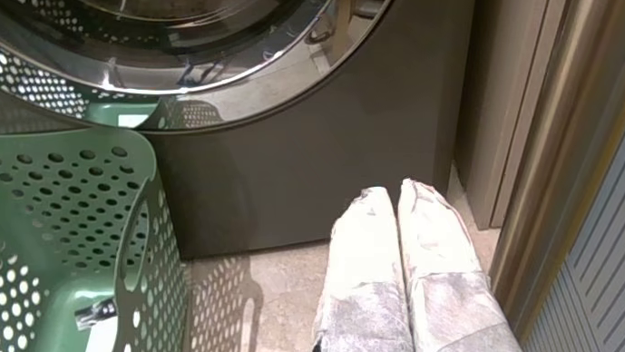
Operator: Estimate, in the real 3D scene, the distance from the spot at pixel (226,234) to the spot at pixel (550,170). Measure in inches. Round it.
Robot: About 24 inches
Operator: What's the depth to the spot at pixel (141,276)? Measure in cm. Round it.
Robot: About 66 centimeters
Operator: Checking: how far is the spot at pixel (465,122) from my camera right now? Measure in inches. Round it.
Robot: About 34 inches
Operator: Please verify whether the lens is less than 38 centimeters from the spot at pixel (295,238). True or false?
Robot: False
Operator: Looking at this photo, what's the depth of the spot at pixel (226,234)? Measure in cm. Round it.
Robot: About 91 centimeters
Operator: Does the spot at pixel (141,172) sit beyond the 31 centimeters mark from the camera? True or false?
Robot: True
